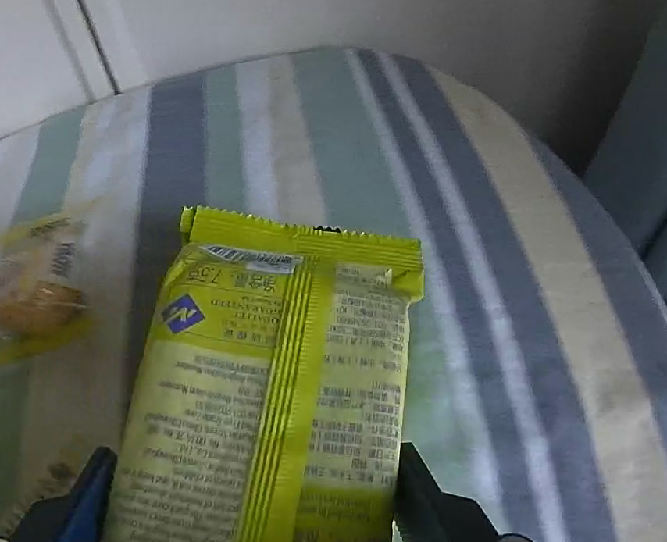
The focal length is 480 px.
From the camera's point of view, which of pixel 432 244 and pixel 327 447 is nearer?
pixel 327 447

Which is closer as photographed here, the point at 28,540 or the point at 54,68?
the point at 28,540

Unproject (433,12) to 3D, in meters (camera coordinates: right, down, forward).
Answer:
(0.073, -0.175, 0.289)

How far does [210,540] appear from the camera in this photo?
8.7cm

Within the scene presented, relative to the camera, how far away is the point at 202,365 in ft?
0.359

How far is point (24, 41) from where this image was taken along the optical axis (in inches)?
8.62

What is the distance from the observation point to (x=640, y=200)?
0.918ft

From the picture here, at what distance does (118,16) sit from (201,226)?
18.3 cm

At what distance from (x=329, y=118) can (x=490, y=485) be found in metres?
0.184

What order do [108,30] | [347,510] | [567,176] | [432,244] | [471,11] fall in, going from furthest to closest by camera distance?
1. [471,11]
2. [108,30]
3. [567,176]
4. [432,244]
5. [347,510]

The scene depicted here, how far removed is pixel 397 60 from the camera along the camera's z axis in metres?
0.275

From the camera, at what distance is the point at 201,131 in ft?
0.772

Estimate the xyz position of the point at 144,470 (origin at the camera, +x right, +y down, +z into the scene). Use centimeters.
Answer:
(-4.1, 4.4, 9.3)

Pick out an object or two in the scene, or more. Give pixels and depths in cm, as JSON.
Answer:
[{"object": "large yellow-green packet", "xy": [272, 423], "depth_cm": 10.4}]

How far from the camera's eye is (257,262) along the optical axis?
0.130 metres

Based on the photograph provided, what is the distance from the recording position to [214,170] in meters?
0.217

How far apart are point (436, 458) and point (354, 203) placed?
109 mm

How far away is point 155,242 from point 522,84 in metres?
0.316
